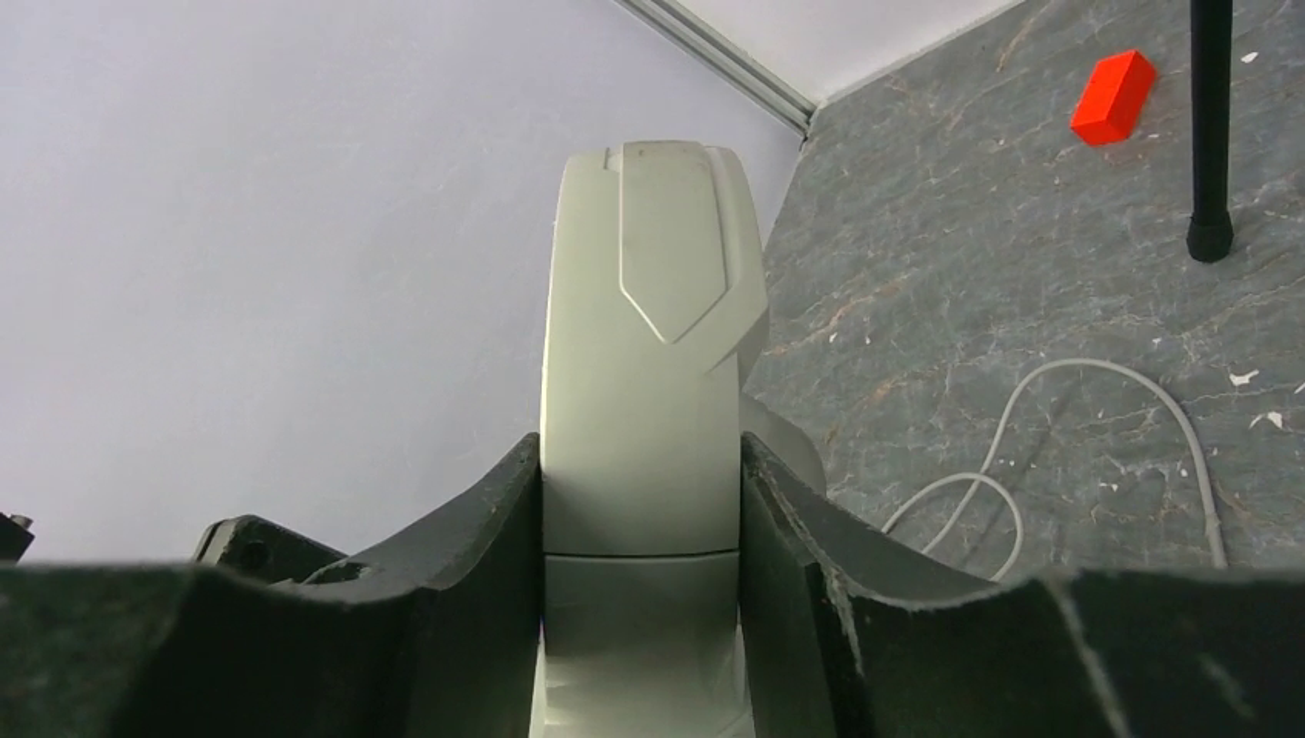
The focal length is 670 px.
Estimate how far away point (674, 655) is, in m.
0.121
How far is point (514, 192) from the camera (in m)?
0.752
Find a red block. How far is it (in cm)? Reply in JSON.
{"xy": [1121, 77], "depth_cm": 41.8}
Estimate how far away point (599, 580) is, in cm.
11.9
